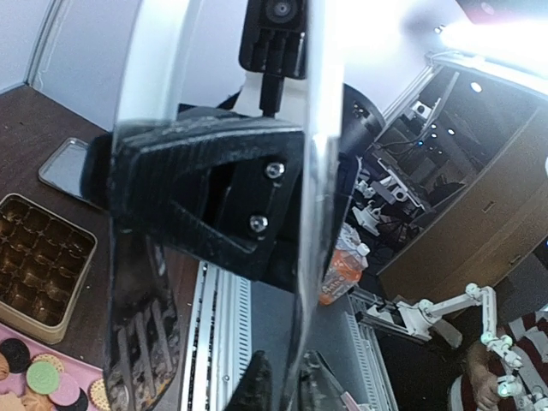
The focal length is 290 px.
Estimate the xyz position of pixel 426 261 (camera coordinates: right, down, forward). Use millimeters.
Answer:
(1460, 477, 2630)

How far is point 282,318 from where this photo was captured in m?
0.62

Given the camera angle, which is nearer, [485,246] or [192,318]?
[192,318]

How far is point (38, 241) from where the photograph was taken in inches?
12.62

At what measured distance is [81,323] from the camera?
33.7 cm

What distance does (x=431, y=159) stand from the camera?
3.72m

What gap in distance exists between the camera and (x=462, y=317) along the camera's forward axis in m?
2.13

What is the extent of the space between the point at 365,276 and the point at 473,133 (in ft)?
9.00

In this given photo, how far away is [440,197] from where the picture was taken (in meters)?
3.09

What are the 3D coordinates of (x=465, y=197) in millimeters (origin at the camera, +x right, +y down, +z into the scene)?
(1870, -170, 2532)

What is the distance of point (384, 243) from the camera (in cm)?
375.6

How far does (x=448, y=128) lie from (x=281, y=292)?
13.015ft

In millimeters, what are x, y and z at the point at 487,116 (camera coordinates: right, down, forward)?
(3021, -1425, 3331)

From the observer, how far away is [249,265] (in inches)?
4.16

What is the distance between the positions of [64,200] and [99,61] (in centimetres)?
46.1

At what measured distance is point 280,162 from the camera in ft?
0.35

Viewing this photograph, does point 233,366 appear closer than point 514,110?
Yes

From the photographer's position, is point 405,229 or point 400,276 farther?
point 405,229

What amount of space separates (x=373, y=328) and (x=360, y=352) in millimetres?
150

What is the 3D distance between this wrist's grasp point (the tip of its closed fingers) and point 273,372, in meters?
0.47

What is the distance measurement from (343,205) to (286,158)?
0.137 ft

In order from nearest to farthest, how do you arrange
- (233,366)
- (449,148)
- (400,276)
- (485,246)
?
(233,366), (485,246), (400,276), (449,148)

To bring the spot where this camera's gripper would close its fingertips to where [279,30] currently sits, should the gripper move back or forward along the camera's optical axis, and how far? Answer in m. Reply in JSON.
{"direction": "forward", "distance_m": 0.019}

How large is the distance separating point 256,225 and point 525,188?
2.82 metres

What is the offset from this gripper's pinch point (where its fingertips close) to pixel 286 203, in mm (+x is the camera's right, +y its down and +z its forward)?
(1, -57, 17)

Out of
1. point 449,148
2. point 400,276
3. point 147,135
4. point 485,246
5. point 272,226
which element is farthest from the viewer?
point 449,148

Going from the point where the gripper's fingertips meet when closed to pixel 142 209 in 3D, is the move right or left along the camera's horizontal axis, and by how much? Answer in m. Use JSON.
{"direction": "left", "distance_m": 0.030}
